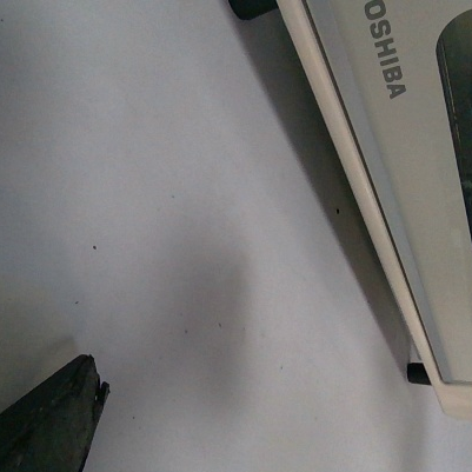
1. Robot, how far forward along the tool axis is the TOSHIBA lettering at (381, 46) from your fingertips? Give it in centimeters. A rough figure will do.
10 centimeters forward.
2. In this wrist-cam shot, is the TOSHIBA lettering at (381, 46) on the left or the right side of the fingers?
Hmm, right.
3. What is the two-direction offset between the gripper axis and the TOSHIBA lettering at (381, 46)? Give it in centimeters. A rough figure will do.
You'd move 4 centimeters right and 6 centimeters up.
